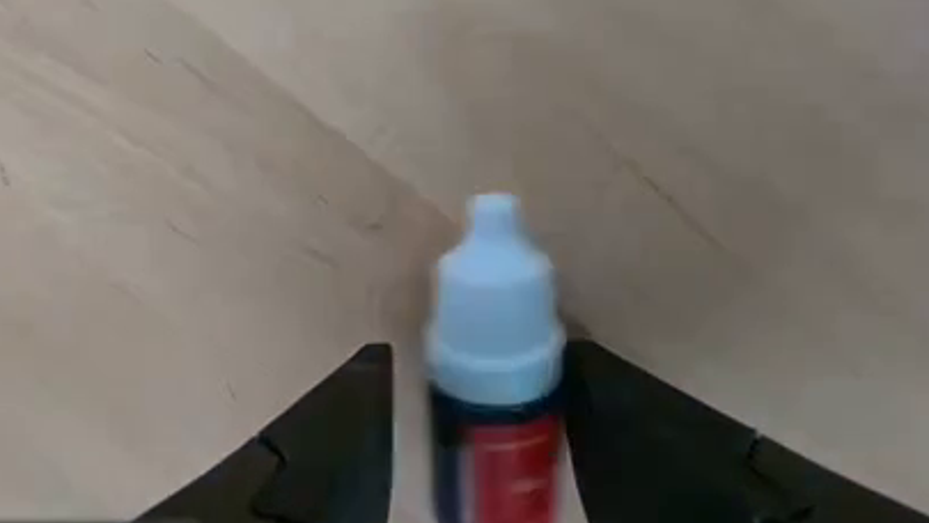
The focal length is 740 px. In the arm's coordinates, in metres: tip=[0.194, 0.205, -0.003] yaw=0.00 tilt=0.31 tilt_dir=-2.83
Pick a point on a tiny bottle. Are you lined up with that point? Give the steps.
Tiny bottle: pixel (487, 409)
Where the gripper would land: (476, 368)
Offset right in the picture ≈ 0.004 m
Offset up in the picture ≈ 0.005 m, after correcting for the viewing angle (in raw pixels, the point is below the landing spot)
Picture right, in the arm's axes = (cos(yaw), sin(yaw)) = (cos(0.00), sin(0.00)) = (1.000, 0.000)
Picture up, in the arm's axes = (-sin(yaw), cos(yaw)) = (0.000, 1.000)
Move = offset right × picture right + offset up × picture up = 0.004 × (1.000, 0.000) + 0.005 × (0.000, 1.000) = (0.004, 0.005) m
Target = tip + move = (0.194, 0.205) + (0.004, 0.005) = (0.198, 0.210) m
Length of the move = √(0.004² + 0.005²) = 0.006 m
Lined up (within 0.02 m)? 0.006 < 0.02, so yes
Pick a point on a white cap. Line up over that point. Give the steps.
White cap: pixel (487, 297)
Where the gripper would land: (476, 368)
Offset right in the picture ≈ 0.003 m
Offset up in the picture ≈ 0.019 m
Picture right, in the arm's axes = (cos(yaw), sin(yaw)) = (cos(0.00), sin(0.00)) = (1.000, 0.000)
Picture up, in the arm's axes = (-sin(yaw), cos(yaw)) = (0.000, 1.000)
Move = offset right × picture right + offset up × picture up = 0.003 × (1.000, 0.000) + 0.019 × (0.000, 1.000) = (0.003, 0.019) m
Target = tip + move = (0.194, 0.205) + (0.003, 0.019) = (0.197, 0.224) m
Length of the move = √(0.003² + 0.019²) = 0.019 m
Lined up to begin with (within 0.02 m)? 0.019 < 0.02, so yes
